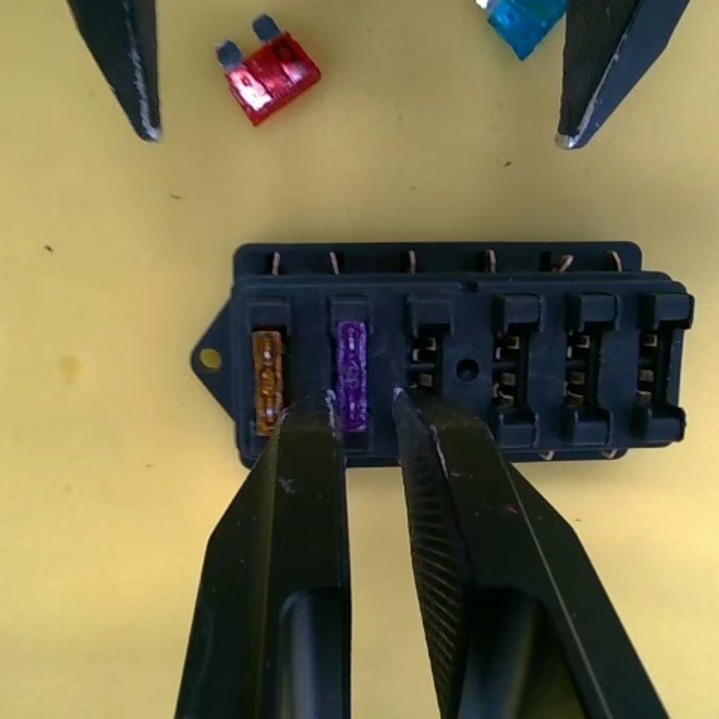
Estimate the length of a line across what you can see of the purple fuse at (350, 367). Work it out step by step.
True size ≈ 2.2 cm
Edges: (350, 321), (352, 431)
Size in pixels = √((352 - 350)² + (431 - 321)²) = 110 px
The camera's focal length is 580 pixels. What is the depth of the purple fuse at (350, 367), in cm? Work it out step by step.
Depth = focal length · true size / size in pixels = 580 · 2.2 / 110 = 11.6 cm
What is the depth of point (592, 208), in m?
0.14
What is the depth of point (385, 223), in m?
0.14
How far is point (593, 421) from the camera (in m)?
0.12
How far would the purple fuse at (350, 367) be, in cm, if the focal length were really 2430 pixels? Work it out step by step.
Depth = focal length · true size / size in pixels = 2430 · 2.2 / 110 = 48.6 cm
